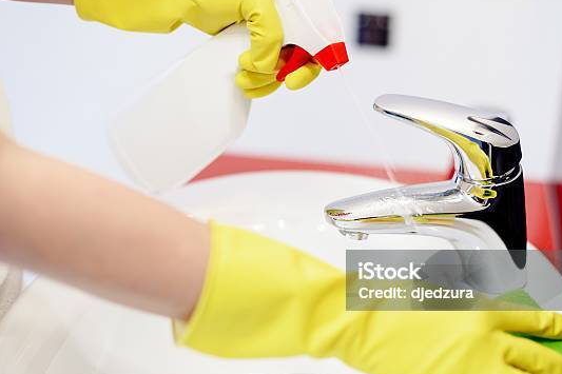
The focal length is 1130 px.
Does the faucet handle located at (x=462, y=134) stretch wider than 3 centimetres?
yes
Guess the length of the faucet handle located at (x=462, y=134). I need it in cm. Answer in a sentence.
The true length of the faucet handle located at (x=462, y=134), not its pixel size, is 11.0 centimetres.
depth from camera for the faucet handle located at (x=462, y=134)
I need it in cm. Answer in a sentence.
The depth at the faucet handle located at (x=462, y=134) is 80.9 centimetres.
